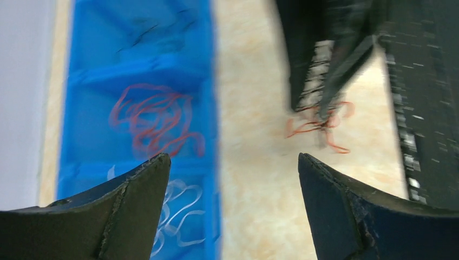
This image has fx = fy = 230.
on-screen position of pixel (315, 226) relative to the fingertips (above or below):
below
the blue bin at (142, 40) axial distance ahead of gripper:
38.2 cm
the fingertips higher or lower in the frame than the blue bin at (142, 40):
lower
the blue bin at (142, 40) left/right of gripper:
left
